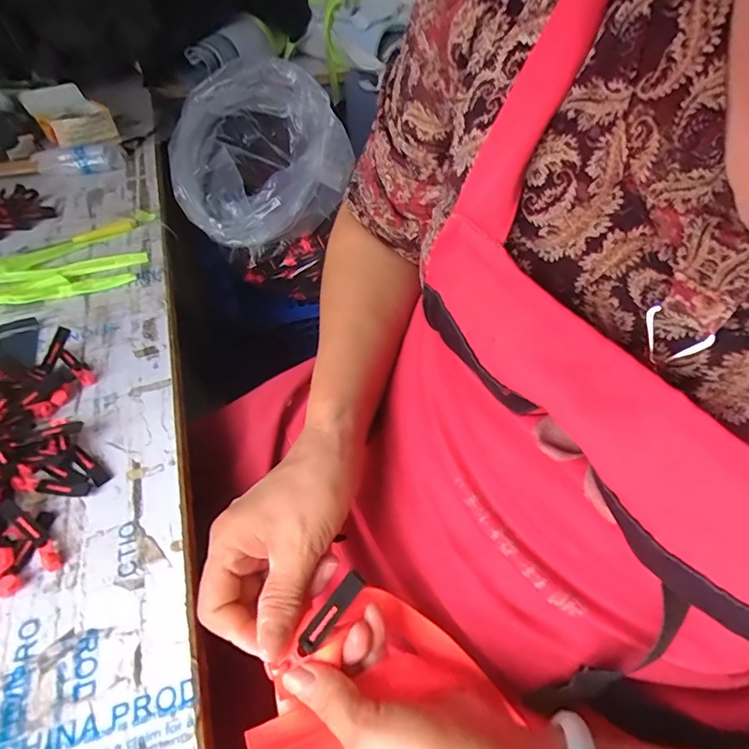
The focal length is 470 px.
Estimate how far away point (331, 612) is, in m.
0.260
